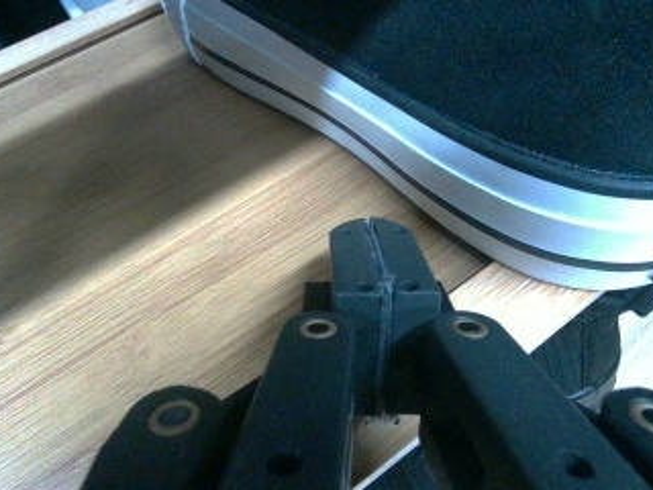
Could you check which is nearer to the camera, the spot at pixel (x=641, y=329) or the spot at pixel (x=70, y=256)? The spot at pixel (x=70, y=256)
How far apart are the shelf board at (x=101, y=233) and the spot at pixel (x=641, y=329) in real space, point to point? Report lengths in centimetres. 30.9 centimetres
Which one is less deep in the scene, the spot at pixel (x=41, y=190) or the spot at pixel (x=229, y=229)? The spot at pixel (x=229, y=229)
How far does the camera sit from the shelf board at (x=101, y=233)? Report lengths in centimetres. 13.5 centimetres
